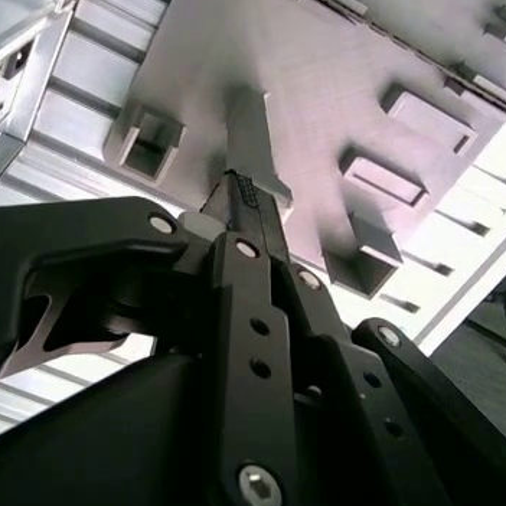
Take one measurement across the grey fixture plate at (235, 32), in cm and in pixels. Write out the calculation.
Actual size ≈ 21.5 cm
Opposite edges: (172, 4), (482, 148)
Size in the image = √((482 - 172)² + (148 - 4)²) = 342 px
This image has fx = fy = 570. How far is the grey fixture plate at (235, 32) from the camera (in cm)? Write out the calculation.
Depth = focal length · actual size / size in the image = 570 · 21.5 / 342 = 35.8 cm
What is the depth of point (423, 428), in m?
0.105
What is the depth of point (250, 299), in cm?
10.4
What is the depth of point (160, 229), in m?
0.121
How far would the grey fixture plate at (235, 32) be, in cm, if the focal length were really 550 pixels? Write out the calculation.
Depth = focal length · actual size / size in the image = 550 · 21.5 / 342 = 34.6 cm
